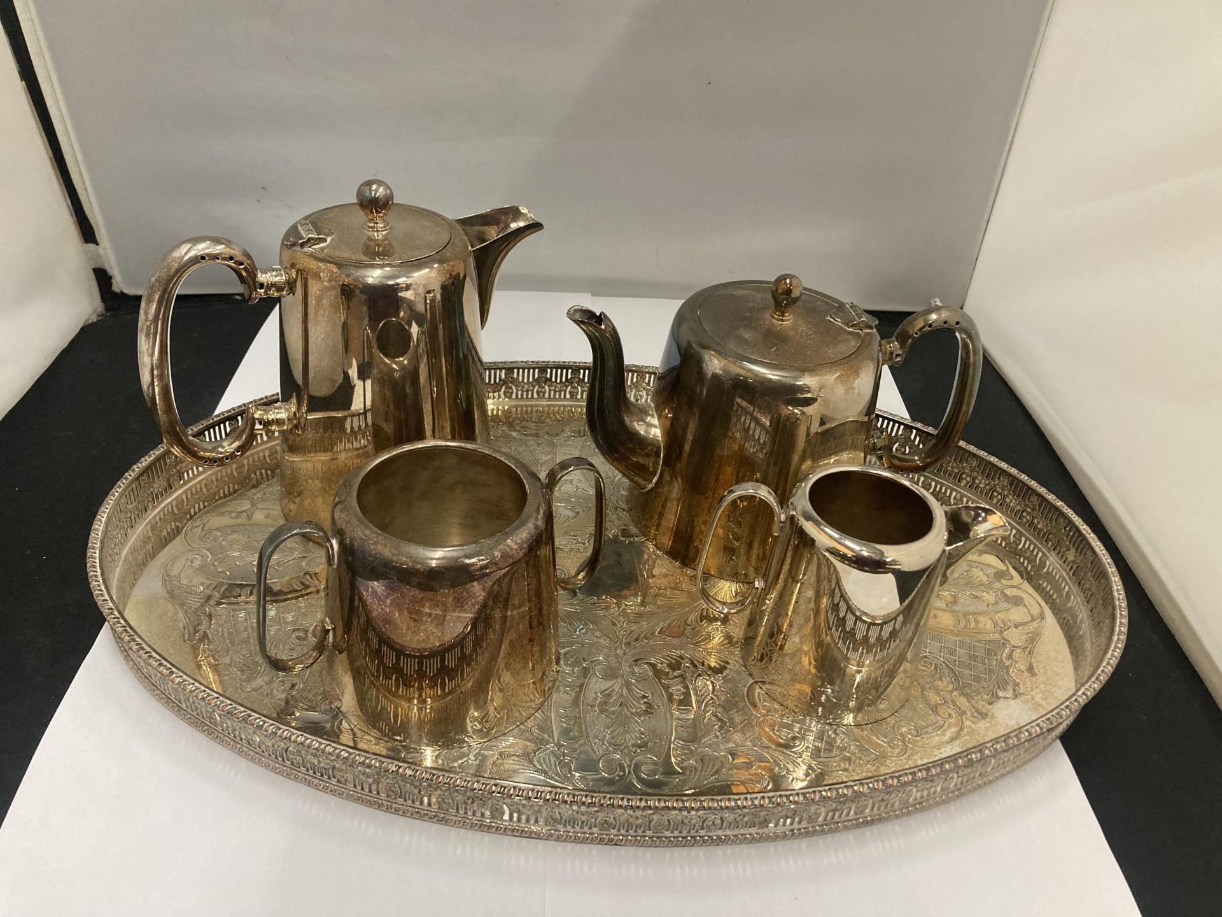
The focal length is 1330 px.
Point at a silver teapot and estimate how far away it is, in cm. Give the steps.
Position in the image: (755, 406)
Opposite edges: (605, 454), (976, 333)
Size in pixels = √((976 − 605)² + (454 − 333)²) = 390 px
Real size ≈ 19.1 cm
Depth = focal length × real size ÷ size in pixels = 1330 × 19.1 ÷ 390 = 65.1 cm
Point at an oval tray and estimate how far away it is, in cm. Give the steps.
Position in the image: (624, 657)
Opposite edges: (110, 620), (1093, 693)
Size in pixels = √((1093 − 110)² + (693 − 620)²) = 986 px
Real size ≈ 47.4 cm
Depth = focal length × real size ÷ size in pixels = 1330 × 47.4 ÷ 986 = 63.9 cm
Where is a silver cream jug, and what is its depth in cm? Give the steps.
Position in the image: (848, 588)
Opposite edges: (778, 701), (912, 483)
Size in pixels = √((912 − 778)² + (701 − 483)²) = 256 px
Real size ≈ 11.6 cm
Depth = focal length × real size ÷ size in pixels = 1330 × 11.6 ÷ 256 = 60.3 cm
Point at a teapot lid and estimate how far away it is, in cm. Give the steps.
Position in the image: (781, 321)
Opposite edges: (688, 305), (869, 333)
Size in pixels = √((869 − 688)² + (333 − 305)²) = 183 px
Real size ≈ 8.9 cm
Depth = focal length × real size ÷ size in pixels = 1330 × 8.9 ÷ 183 = 64.7 cm
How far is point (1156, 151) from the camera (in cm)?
82.1
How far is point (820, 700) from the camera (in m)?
0.619
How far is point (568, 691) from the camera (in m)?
0.629
